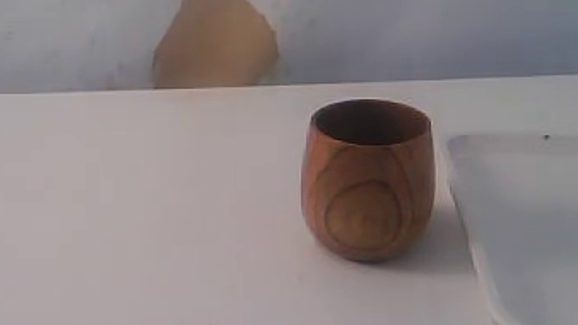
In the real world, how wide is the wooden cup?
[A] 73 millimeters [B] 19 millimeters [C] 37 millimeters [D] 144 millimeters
A
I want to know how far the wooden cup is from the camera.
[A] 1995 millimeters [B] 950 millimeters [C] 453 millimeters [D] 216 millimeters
C
